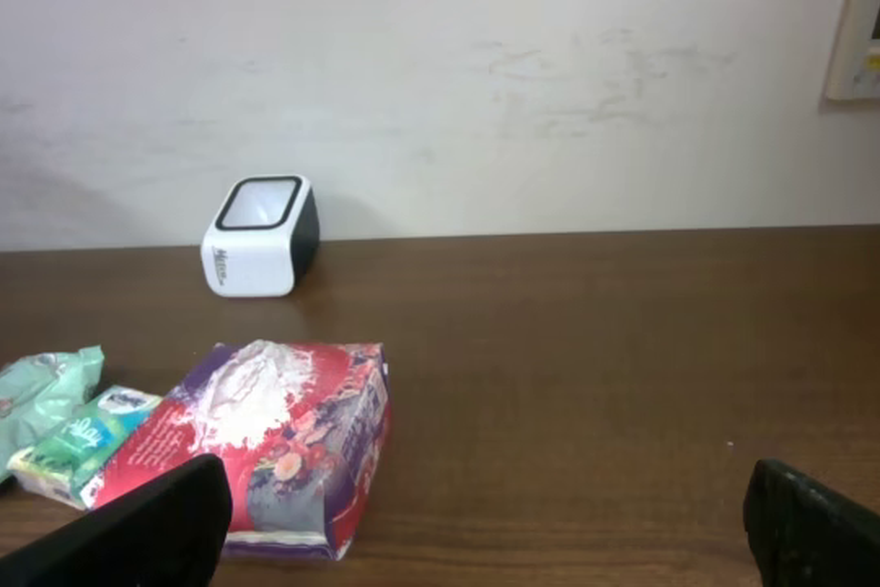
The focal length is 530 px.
(1) Lateral offset direction of the teal pack at (x=56, y=465) relative to the TCP: left or right?
Solution: For the teal pack at (x=56, y=465), it's left.
(2) how far in front of the tool tip is the teal pack at (x=56, y=465), along the approach
Solution: 15.9 centimetres ahead.
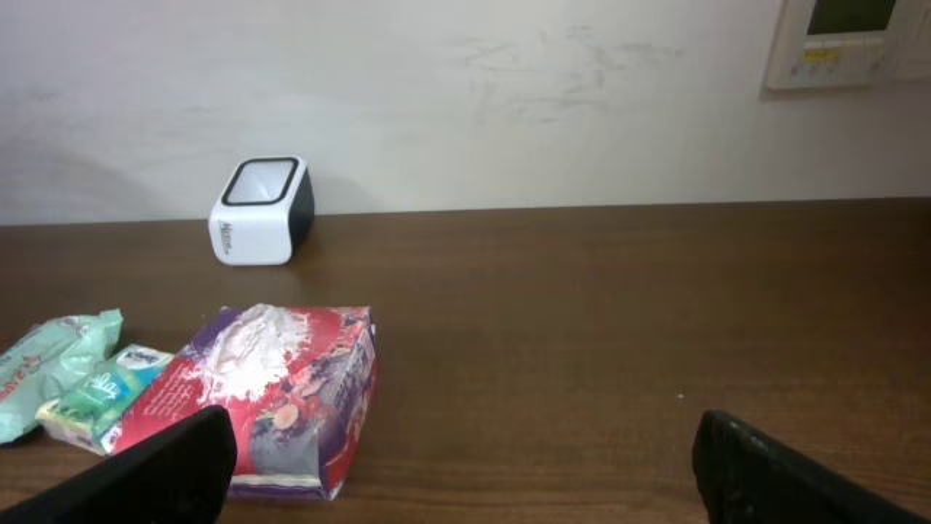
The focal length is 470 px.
(3) Lateral offset direction of the teal pack at (x=79, y=415) relative to the TCP: left or right?
Solution: For the teal pack at (x=79, y=415), it's left.
(4) how far in front of the tool tip is the teal pack at (x=79, y=415), along the approach
Solution: 15.9 centimetres ahead.
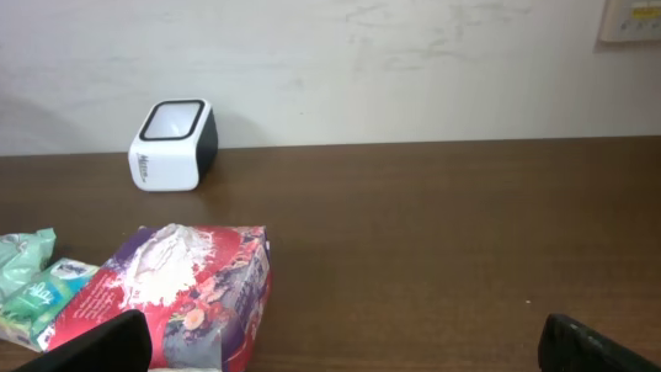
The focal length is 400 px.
(5) Lateral offset direction of the teal pack at (x=19, y=318) relative to the TCP: left or right?
Solution: For the teal pack at (x=19, y=318), it's left.
(6) how far in front of the tool tip is the teal pack at (x=19, y=318), along the approach
Solution: 15.8 centimetres ahead.
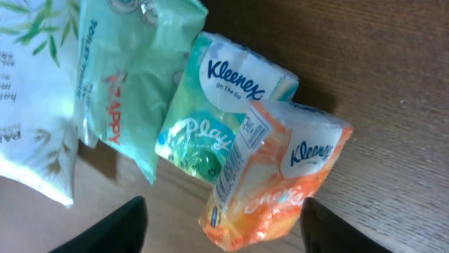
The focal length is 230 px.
(7) how far in front of the tool tip is the green wipes pack at (x=231, y=78), along the approach
Solution: 3.2 centimetres ahead.
